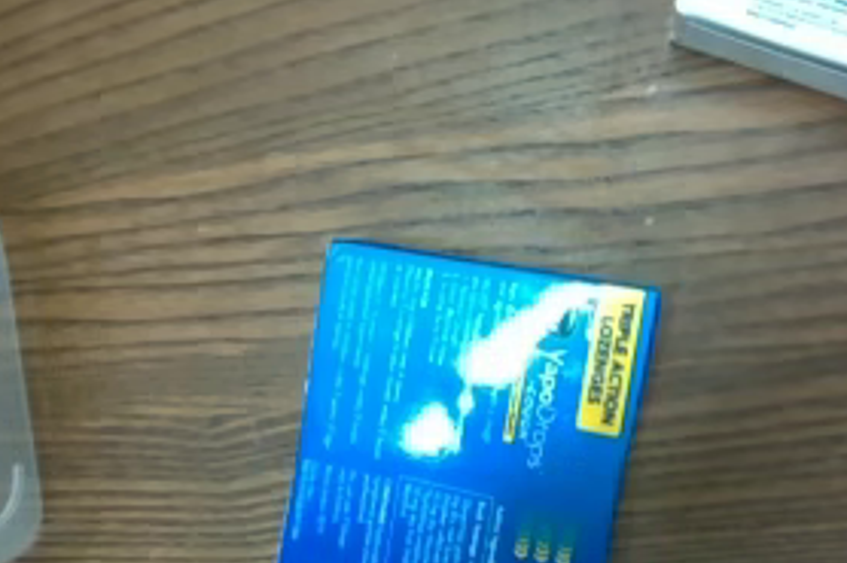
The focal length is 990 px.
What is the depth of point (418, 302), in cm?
24.5
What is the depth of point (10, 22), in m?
0.312
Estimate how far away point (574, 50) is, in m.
0.260
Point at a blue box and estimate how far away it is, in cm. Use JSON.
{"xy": [473, 357], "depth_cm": 24.0}
